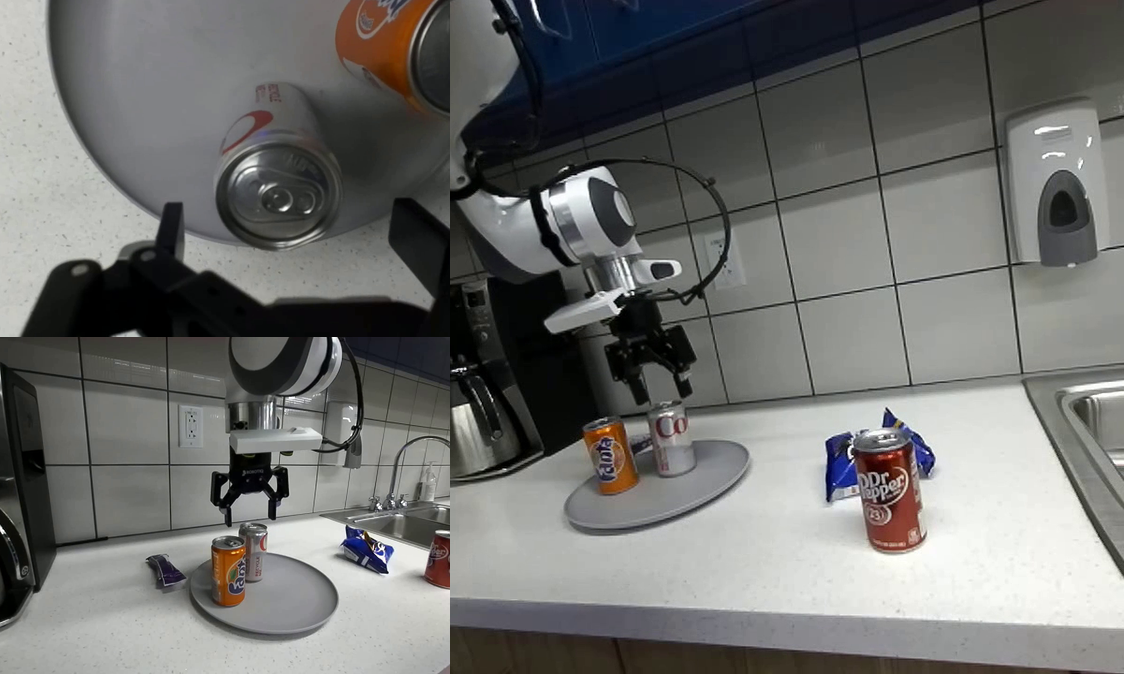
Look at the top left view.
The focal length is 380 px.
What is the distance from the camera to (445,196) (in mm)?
279

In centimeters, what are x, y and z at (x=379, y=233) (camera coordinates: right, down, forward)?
(11.7, 4.9, 29.4)

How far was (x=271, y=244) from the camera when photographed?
16.4 cm

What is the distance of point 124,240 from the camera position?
308 mm

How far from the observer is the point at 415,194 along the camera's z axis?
0.280 m

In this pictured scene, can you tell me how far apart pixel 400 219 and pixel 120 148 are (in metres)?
0.186

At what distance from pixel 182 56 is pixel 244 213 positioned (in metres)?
0.130

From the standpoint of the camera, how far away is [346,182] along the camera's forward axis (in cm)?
27.4

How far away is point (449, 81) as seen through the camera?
145 mm

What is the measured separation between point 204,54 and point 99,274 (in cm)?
17.5

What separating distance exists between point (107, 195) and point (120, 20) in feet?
0.418

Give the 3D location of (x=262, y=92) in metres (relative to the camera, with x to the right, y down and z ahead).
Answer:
(0.022, -0.045, 0.230)

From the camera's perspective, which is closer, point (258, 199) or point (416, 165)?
point (258, 199)

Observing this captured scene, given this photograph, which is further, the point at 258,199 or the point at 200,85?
the point at 200,85

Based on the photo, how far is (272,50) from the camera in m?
0.242

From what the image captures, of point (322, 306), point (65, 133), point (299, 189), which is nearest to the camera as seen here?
point (322, 306)

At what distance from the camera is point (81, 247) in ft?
1.027

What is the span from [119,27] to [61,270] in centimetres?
18.1

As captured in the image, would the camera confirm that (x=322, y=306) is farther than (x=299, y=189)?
No

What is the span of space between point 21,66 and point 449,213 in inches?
12.52

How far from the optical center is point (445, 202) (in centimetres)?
28.1

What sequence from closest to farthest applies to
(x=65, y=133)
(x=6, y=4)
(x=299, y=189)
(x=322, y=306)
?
(x=322, y=306), (x=299, y=189), (x=6, y=4), (x=65, y=133)

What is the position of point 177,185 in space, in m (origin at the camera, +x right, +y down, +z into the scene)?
(-0.035, 0.012, 0.279)
